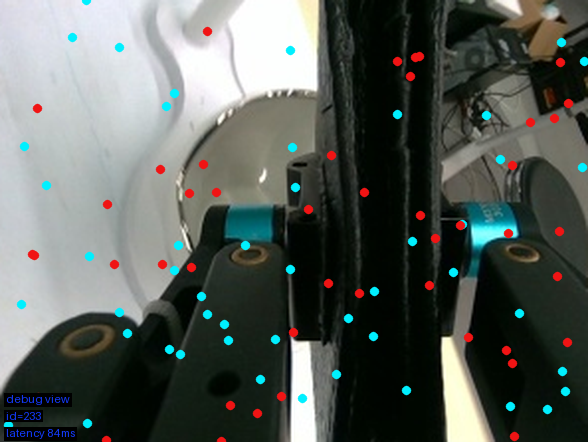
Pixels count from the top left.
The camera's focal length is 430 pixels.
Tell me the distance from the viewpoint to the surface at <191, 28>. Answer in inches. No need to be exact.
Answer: 11 in
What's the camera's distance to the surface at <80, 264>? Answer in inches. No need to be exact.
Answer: 9 in
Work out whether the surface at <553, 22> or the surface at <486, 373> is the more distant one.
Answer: the surface at <553, 22>
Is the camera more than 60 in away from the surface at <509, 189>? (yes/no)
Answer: no
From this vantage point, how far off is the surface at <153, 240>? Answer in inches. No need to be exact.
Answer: 10 in
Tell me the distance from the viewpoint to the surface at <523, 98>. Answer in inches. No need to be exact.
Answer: 88 in
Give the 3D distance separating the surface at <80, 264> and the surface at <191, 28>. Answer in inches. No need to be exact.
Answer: 7 in
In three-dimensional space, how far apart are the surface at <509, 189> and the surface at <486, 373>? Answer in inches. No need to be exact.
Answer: 35 in
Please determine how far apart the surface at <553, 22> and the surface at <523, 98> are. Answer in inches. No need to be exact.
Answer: 15 in
